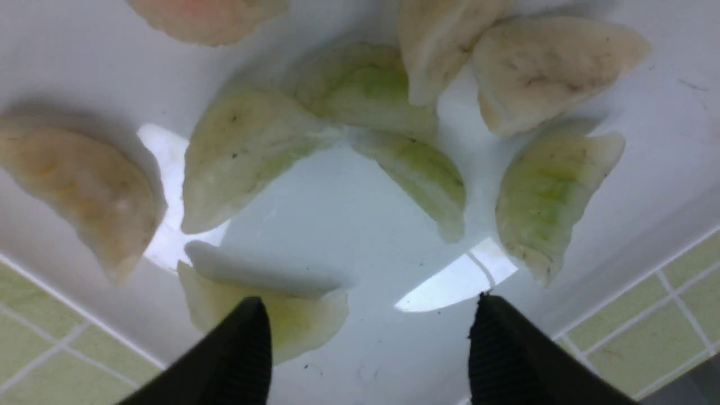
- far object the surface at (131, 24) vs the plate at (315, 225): The plate at (315, 225).
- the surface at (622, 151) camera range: 154 mm.
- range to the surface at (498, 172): 165 mm.
